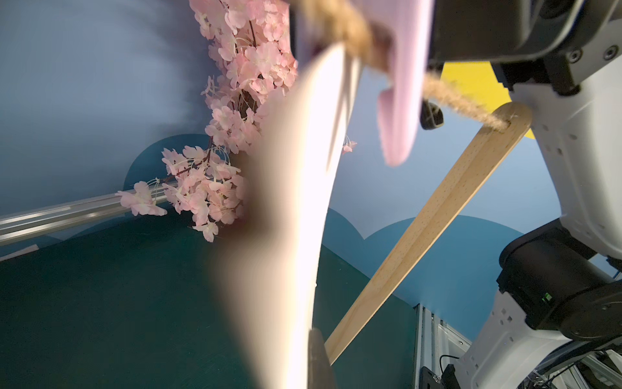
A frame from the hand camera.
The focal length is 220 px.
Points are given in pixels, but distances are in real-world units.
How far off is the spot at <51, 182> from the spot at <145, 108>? Straight line: 187mm.
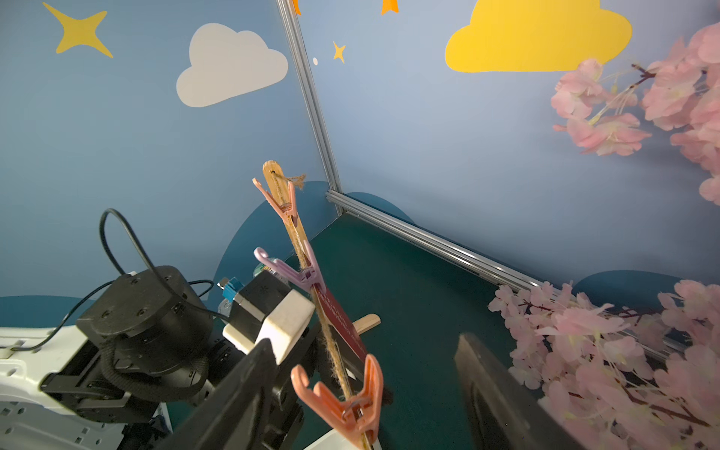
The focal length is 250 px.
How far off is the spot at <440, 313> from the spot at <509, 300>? Straight line: 234mm.
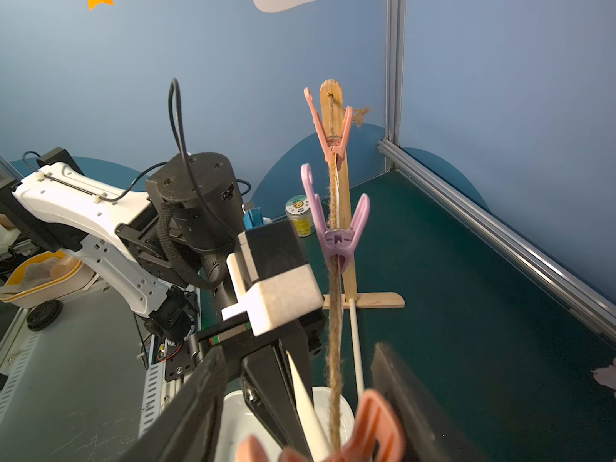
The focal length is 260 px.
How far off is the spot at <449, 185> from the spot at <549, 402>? Straight line: 445mm.
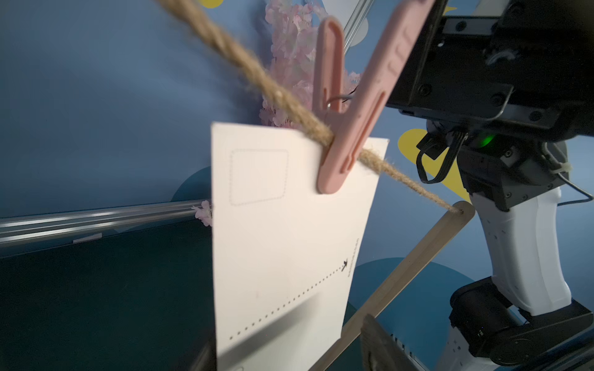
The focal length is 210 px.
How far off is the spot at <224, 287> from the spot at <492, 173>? Straight line: 289mm.
